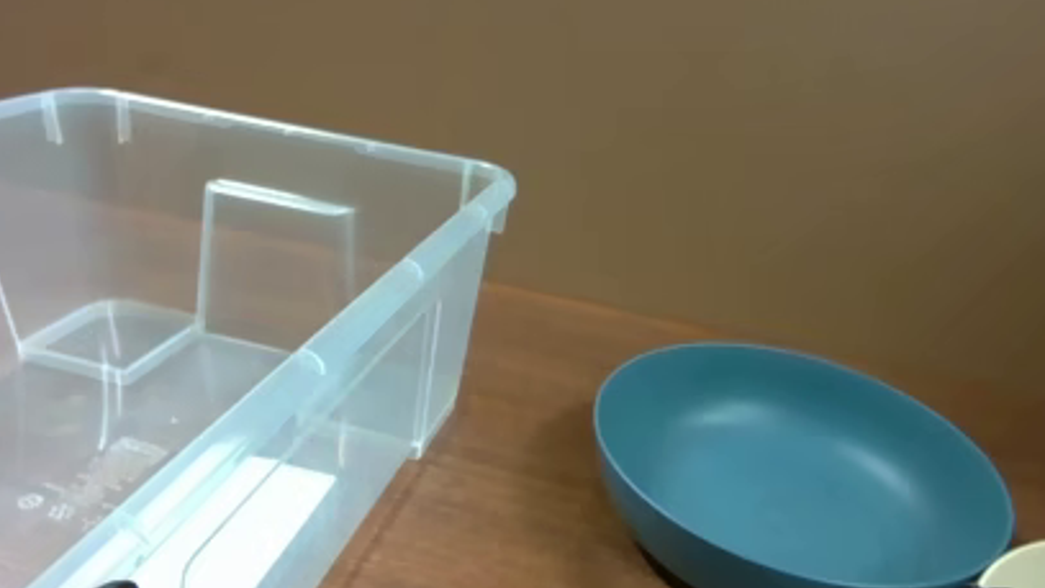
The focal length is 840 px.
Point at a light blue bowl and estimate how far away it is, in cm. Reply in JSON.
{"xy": [804, 491], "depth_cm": 45.1}
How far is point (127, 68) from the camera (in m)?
0.64
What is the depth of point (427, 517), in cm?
39.5
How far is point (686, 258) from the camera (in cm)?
61.5
